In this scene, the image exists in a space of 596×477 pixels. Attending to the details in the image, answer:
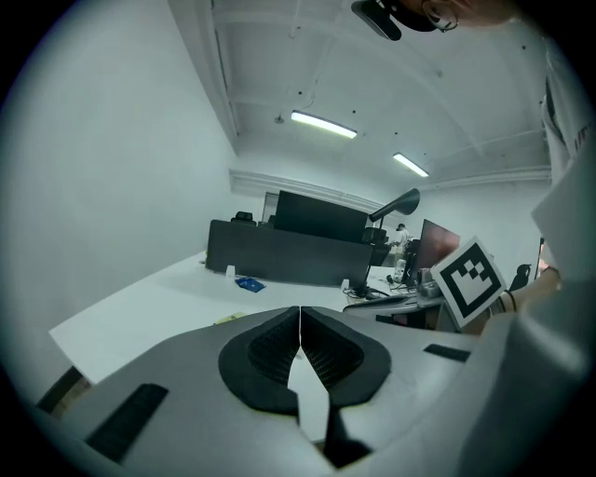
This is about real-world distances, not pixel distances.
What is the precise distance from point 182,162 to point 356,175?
3.813 metres

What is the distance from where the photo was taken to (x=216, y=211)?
2.448 m

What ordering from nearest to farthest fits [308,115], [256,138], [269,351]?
[269,351] < [308,115] < [256,138]

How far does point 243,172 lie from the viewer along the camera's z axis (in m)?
2.920

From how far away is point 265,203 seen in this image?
362.7 centimetres

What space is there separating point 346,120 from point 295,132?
4.099ft

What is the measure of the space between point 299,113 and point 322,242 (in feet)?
7.760

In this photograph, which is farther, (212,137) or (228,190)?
(228,190)

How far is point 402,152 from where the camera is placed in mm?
2731

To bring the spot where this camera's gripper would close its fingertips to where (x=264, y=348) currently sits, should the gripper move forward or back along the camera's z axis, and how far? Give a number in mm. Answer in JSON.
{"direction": "back", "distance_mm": 46}

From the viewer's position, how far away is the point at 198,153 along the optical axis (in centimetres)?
145.5

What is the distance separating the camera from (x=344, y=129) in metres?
2.004

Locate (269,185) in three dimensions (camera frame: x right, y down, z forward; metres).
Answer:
(-0.747, -1.259, 3.344)

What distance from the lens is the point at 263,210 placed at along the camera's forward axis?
3533 mm

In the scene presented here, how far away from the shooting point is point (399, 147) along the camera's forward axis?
262.1cm

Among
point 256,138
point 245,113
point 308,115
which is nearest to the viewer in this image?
point 308,115

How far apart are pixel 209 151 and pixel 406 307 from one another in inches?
100.95

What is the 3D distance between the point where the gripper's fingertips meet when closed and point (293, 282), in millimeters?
601

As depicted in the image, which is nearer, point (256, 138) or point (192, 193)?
point (192, 193)

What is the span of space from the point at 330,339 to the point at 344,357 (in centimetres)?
1.4

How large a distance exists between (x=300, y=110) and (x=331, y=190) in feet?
6.288

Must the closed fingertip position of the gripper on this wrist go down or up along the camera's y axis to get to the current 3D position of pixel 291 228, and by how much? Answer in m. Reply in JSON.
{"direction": "up", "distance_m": 0.096}

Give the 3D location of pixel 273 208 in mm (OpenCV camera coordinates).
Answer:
(-703, -752, 3678)

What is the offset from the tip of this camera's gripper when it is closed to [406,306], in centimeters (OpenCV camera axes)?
(11.4, 2.7, 1.7)

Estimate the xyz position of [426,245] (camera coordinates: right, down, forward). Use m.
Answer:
(0.762, 0.056, 0.668)

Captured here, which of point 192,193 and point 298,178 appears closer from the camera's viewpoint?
point 192,193

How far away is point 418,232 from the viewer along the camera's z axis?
3.299 m
